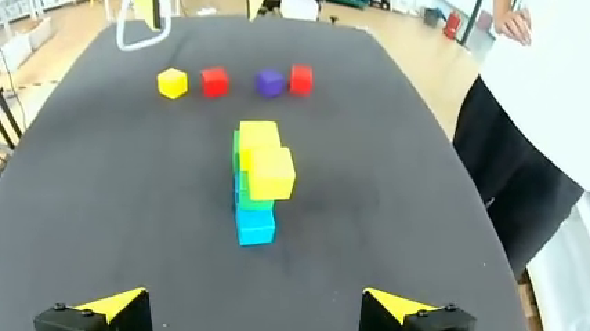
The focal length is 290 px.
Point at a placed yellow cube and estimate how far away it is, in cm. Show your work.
Position in the image: (254, 133)
Opposite edges: (239, 146), (279, 146)
Span in pixels = 279 - 239 = 40 px
True span ≈ 3.1 cm
Depth = focal length × true span / span in pixels = 290 × 3.1 / 40 = 22.5 cm
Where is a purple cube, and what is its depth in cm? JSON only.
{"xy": [271, 80], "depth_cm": 39.1}
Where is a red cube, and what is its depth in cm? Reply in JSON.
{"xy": [216, 80], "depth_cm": 38.7}
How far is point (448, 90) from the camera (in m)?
2.079
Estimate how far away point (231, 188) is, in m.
0.307
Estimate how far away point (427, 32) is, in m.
3.044
